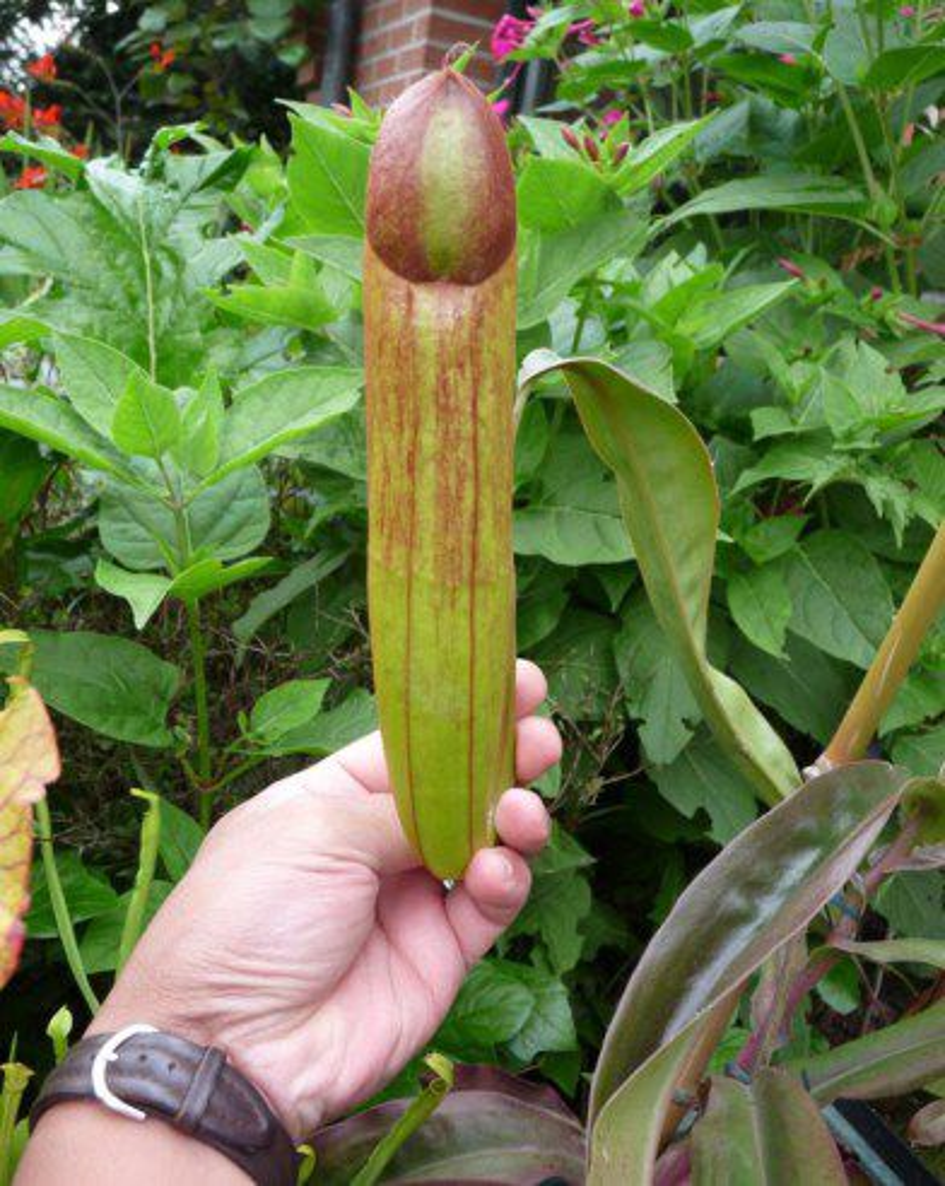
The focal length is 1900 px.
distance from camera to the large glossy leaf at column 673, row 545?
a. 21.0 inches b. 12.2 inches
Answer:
a. 21.0 inches
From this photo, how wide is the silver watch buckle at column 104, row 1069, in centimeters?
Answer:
2.0 centimeters.
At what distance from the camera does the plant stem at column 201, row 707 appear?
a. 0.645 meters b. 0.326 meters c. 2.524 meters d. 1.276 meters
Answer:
a. 0.645 meters
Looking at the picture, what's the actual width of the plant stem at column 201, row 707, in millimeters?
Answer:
5 millimeters.
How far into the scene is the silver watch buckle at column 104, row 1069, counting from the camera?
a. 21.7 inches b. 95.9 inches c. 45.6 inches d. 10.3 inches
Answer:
a. 21.7 inches
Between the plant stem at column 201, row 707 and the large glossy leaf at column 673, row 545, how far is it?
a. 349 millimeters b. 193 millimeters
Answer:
b. 193 millimeters
